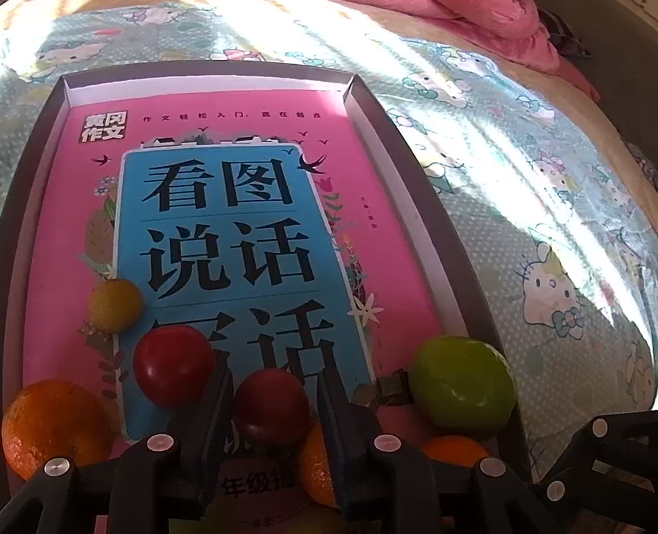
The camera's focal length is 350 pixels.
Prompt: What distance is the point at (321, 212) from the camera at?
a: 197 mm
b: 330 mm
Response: a

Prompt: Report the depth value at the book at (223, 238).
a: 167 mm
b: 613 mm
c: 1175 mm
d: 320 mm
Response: a

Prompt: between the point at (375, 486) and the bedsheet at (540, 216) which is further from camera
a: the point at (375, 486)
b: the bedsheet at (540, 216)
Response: b

